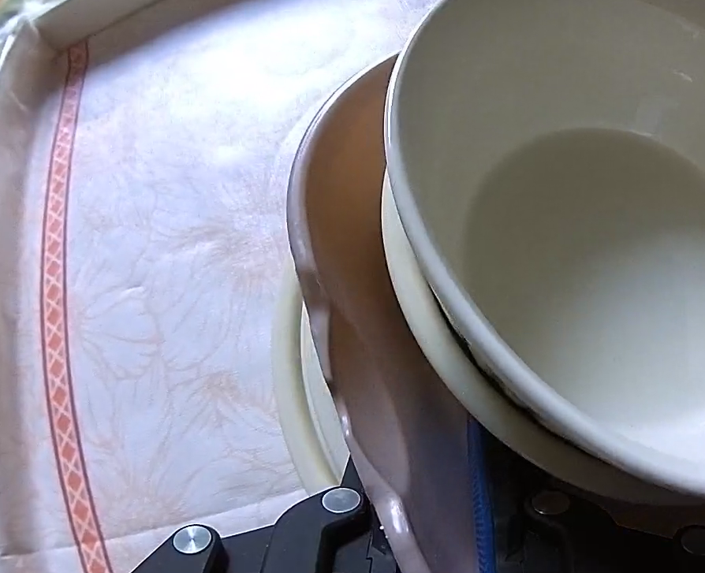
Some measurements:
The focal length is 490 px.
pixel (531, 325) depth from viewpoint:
3.8 inches
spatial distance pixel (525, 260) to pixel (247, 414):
4.3 inches
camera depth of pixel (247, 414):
6.5 inches
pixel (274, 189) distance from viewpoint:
7.7 inches
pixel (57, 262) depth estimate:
8.0 inches
